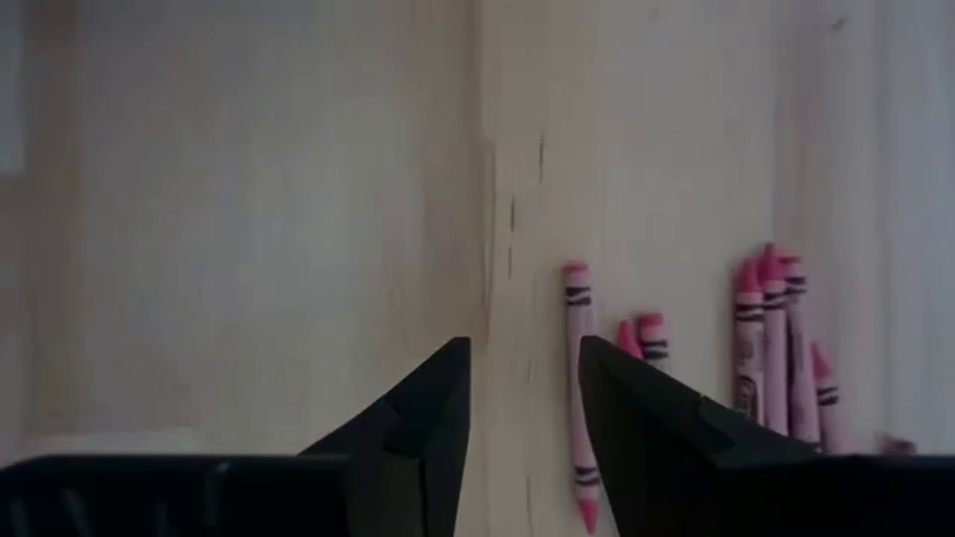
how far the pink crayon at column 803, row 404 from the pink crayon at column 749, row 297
About 4.5 cm.

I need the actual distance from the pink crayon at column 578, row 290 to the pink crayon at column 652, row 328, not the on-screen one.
2.9 cm or so.

